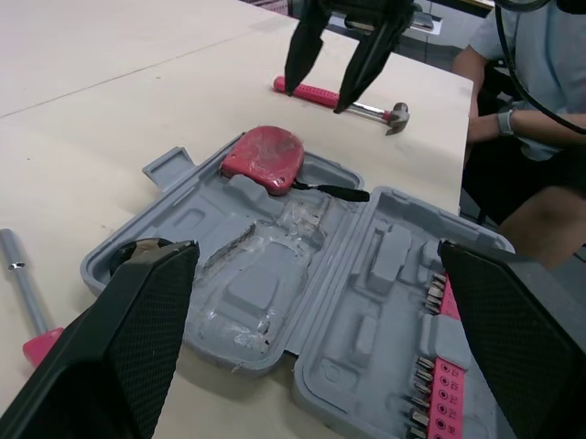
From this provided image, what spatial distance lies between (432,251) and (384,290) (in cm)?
5.9

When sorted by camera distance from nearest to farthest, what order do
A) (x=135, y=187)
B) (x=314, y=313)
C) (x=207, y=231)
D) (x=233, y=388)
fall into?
(x=233, y=388) → (x=314, y=313) → (x=207, y=231) → (x=135, y=187)

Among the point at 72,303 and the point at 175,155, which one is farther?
the point at 175,155

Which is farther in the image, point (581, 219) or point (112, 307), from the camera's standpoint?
point (581, 219)

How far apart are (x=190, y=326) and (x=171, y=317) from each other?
0.123 meters

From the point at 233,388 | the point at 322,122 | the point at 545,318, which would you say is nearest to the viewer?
the point at 545,318

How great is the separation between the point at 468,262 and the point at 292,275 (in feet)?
0.520

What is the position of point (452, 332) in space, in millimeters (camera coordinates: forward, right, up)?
(212, 96, -64)

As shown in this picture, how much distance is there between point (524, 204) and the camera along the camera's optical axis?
88.4 cm

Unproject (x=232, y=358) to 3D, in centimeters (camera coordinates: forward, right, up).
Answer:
(17.5, -2.8, -6.5)

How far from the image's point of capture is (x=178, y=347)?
0.282 feet

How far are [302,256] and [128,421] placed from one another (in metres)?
0.192

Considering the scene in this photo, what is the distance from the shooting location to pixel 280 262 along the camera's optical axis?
243 millimetres

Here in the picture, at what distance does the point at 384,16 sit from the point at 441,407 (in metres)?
0.240

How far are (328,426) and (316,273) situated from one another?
8.7cm

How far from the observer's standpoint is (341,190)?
29.2cm

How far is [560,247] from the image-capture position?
2.814 ft

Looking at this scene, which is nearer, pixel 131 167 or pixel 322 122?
pixel 131 167

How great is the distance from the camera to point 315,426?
0.588ft

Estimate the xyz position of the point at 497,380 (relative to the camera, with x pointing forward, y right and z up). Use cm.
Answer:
(7.4, 4.3, -3.3)

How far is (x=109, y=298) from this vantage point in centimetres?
6.6

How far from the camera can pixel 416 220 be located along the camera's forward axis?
11.93 inches

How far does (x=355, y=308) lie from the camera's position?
0.731 feet
